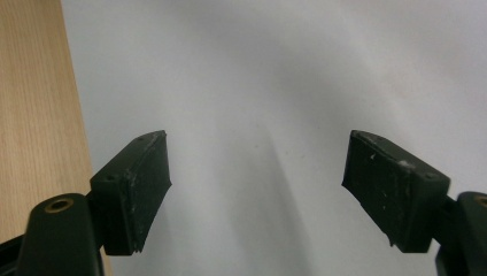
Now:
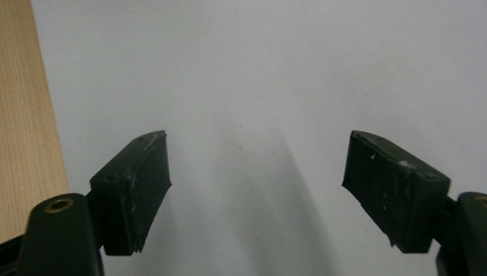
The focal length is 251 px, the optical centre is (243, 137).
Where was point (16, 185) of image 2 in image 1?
[38, 166]
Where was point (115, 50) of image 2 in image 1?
[140, 41]
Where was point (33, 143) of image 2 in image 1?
[55, 126]
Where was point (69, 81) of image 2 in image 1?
[94, 68]
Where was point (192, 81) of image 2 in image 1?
[214, 77]
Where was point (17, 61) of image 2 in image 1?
[40, 44]
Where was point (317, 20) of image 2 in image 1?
[334, 29]
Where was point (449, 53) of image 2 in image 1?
[453, 71]
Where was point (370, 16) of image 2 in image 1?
[383, 30]
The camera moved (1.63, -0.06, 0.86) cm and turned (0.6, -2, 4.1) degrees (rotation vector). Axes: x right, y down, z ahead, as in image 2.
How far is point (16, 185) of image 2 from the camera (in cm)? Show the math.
In image 1: (38, 166)
Lens distortion: small
Without the rotation = (38, 166) rotated by (-0.6, 2, -4.1) degrees = (54, 182)
Disparity in x = 54 - 16 = 38 px
Pixels from centre = 54 - 243 = -189 px
Depth = (focal length * move right - pixels from centre * move ahead) / disparity = (251 * 1.63 - (-189) * 0.86) / 38 = (409.13 - (-162.54)) / 38 = 571.67 / 38 = 15.0 cm
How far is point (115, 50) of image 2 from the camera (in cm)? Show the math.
In image 1: (140, 41)
Lens distortion: small
Without the rotation = (140, 41) rotated by (-0.6, 2, -4.1) degrees = (144, 52)
Disparity in x = 144 - 115 = 29 px
Pixels from centre = 144 - 243 = -99 px
Depth = (focal length * move right - pixels from centre * move ahead) / disparity = (251 * 1.63 - (-99) * 0.86) / 29 = (409.13 - (-85.14)) / 29 = 494.27 / 29 = 17.0 cm
